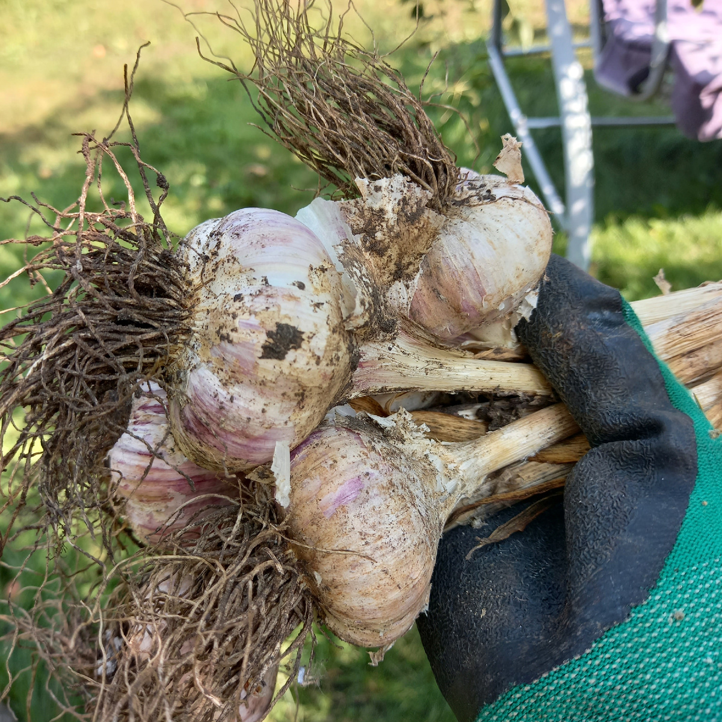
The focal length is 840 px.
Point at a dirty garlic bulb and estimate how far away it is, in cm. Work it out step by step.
Location: (293, 343)
Edges: (192, 334), (542, 378)
Apparent size = √((542 - 192)² + (378 - 334)²) = 353 px
True size ≈ 9.5 cm
Distance from the camera = focal length × true size / apparent size = 840 × 9.5 / 353 = 22.6 cm
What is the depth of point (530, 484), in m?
0.287
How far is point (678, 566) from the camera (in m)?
0.229
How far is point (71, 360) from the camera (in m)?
0.227
